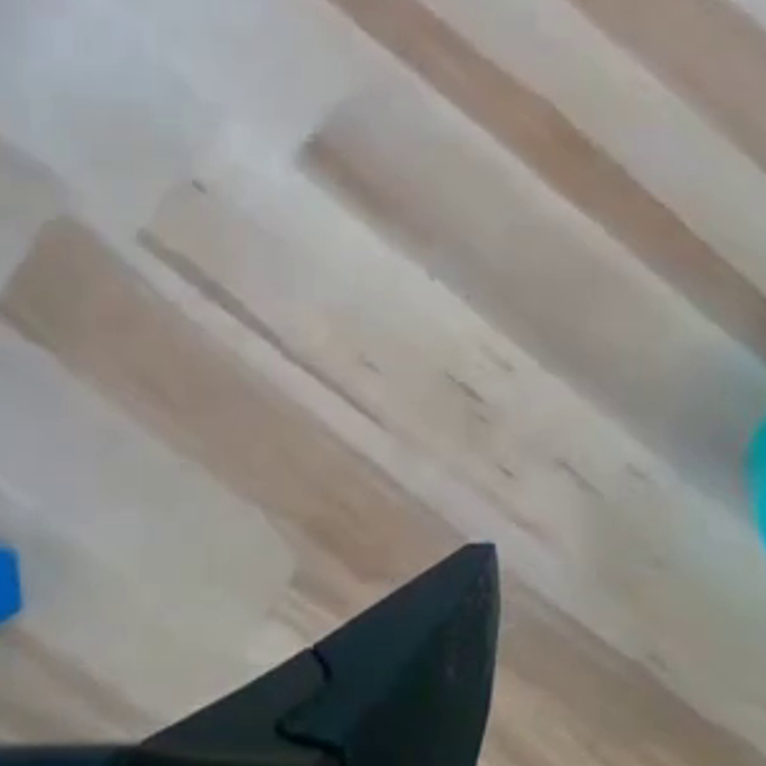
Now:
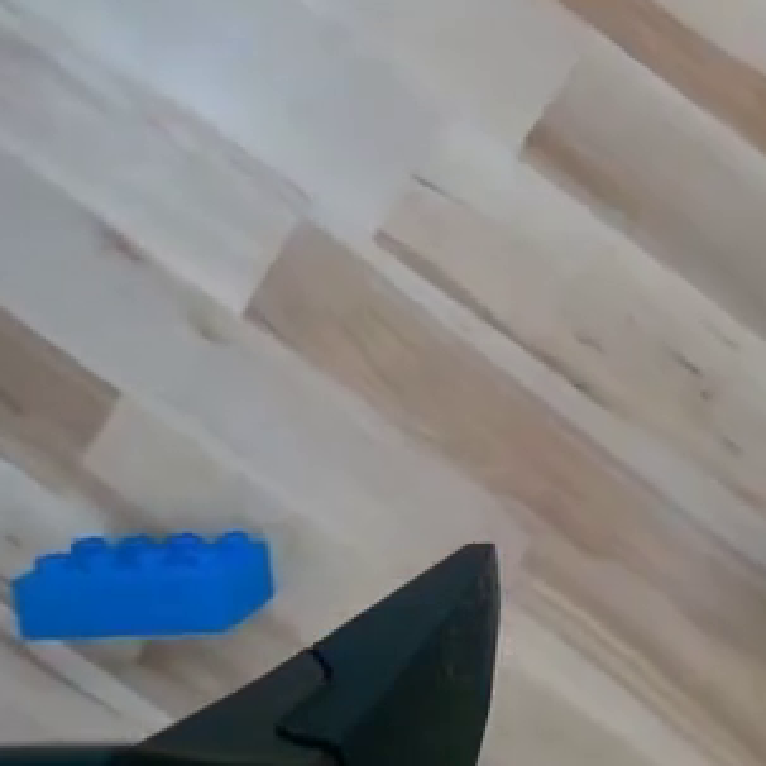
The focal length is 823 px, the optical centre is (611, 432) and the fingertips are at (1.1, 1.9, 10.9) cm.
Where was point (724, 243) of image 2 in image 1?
[502, 267]
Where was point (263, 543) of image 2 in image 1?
[9, 553]
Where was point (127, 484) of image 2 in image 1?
out of view
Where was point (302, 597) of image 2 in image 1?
[53, 612]
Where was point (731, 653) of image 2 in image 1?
[516, 680]
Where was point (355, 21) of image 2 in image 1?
[130, 19]
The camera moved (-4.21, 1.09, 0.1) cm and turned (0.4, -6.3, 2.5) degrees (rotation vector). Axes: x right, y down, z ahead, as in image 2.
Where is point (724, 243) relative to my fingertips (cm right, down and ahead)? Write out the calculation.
In image 1: (502, 267)
Lens distortion: small
Without the rotation = (502, 267) rotated by (-0.4, 6.3, -2.5) degrees = (586, 277)
Parallax in x = 586 - 724 = -138 px
Pixels from centre = 586 - 611 = -25 px
Depth = (focal length * move right - pixels from centre * move ahead) / parallax = (823 * (-4.21) - (-25) * 0.1) / (-138) = (-3464.83 - (-2.5)) / (-138) = -3462.33 / (-138) = 25.1 cm
Right of the camera = (x - centre x) * depth / focal length = (724 - 611) * 25.1 / 823 = 3.4 cm
Down from the camera = (y - centre y) * depth / focal length = (243 - 432) * 25.1 / 823 = -5.8 cm
From the fingertips = (right, down, depth) - fingertips = (3.4, -5.8, 25.1) - (1.1, 1.9, 10.9) = (2.3, -7.7, 14.2) cm
Would closing now pinch that exact spot? no
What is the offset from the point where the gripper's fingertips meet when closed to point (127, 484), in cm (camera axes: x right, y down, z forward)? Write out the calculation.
In image 1: out of view, so can't triangulate
Depth: about 27.2 cm
Right of the camera: about -16.2 cm
Down from the camera: about 1.7 cm
From the fingertips = (right, down, depth) - fingertips = (-16.2, 1.7, 27.2) - (1.1, 1.9, 10.9) = (-17.3, -0.2, 16.3) cm
Would closing now pinch that exact spot? no
